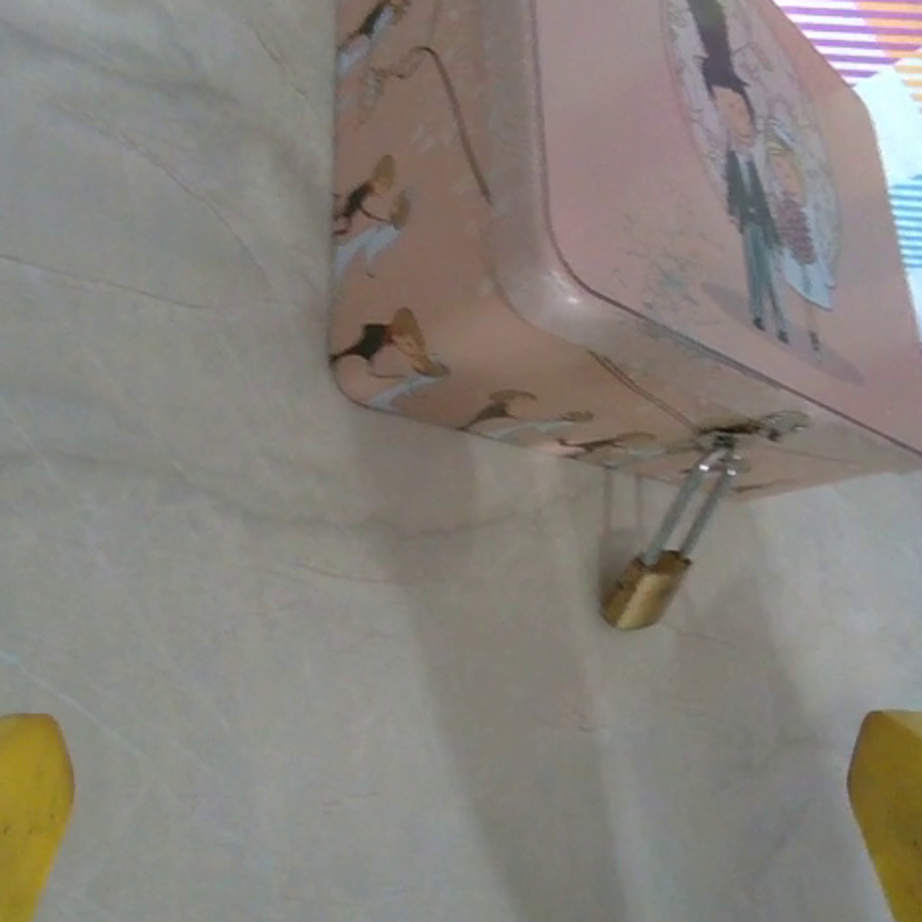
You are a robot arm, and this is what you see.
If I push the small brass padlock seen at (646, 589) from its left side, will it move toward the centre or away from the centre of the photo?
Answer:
away from the centre
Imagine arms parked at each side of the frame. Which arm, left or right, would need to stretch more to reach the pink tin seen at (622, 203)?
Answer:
left
